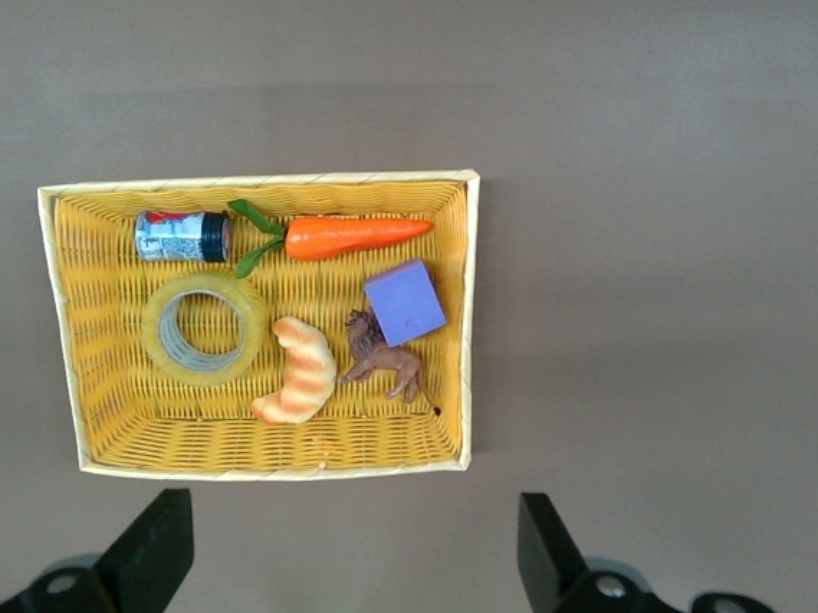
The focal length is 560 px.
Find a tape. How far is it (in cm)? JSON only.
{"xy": [200, 369], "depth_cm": 54.4}
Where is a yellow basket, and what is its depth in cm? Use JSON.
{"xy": [145, 423], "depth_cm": 59.7}
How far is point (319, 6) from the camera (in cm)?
52.3
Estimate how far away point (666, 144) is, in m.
0.560
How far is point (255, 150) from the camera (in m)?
0.548
